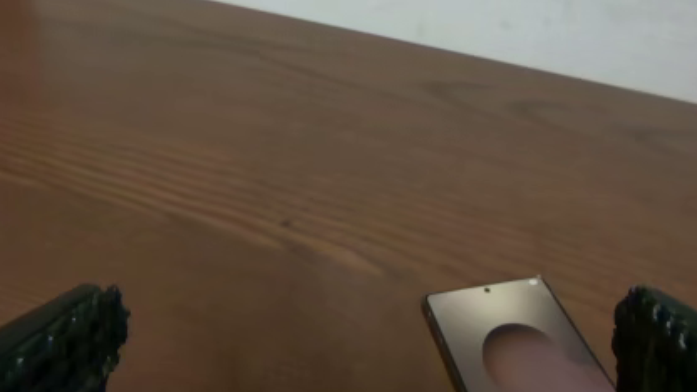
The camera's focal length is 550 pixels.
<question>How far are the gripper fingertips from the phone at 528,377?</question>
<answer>Approximately 209 millimetres</answer>
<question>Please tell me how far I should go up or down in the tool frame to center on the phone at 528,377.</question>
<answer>157 millimetres down</answer>
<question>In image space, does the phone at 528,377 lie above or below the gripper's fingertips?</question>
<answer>Below</answer>
